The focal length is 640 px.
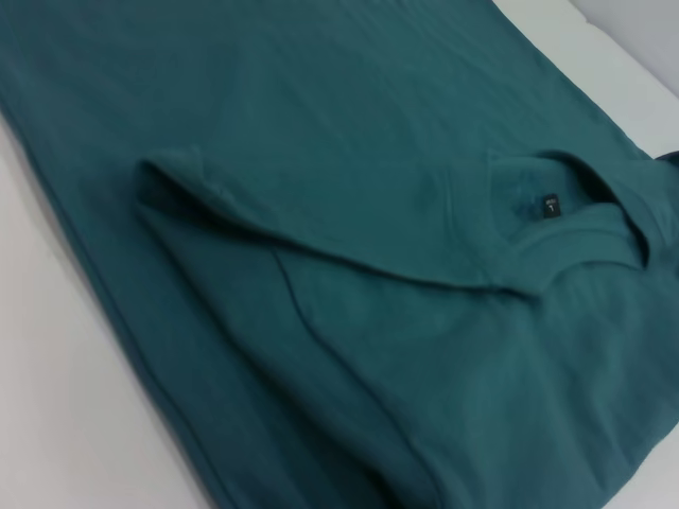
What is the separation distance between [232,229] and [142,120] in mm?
70

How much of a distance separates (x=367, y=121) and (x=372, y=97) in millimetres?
32

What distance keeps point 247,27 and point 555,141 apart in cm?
25.8

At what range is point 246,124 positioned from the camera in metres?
0.32

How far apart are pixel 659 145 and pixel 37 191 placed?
2.002ft

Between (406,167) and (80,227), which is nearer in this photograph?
(80,227)

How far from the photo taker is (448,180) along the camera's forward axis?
1.197 feet

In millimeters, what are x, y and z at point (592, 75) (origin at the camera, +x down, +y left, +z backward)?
(-198, -280, -704)

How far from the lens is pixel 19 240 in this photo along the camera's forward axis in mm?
210

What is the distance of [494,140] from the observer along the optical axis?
1.486ft

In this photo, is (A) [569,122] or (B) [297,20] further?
(A) [569,122]

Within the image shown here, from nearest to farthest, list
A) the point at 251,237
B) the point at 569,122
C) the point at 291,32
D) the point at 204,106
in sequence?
1. the point at 251,237
2. the point at 204,106
3. the point at 291,32
4. the point at 569,122

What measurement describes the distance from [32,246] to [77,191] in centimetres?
3.0

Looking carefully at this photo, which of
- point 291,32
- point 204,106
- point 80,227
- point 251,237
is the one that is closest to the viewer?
point 80,227

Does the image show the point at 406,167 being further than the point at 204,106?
Yes

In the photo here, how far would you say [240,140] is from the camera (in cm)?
30.6

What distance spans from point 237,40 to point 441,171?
138 mm

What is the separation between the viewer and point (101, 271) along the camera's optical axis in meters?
0.21

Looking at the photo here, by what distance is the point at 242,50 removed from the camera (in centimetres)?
36.3

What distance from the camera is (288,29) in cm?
40.9

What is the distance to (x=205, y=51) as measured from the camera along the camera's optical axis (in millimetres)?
344

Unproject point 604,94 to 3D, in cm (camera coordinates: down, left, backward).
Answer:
(-17.0, -28.1, -67.7)

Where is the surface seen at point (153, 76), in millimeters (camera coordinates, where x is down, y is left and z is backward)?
(-86, 85, -307)
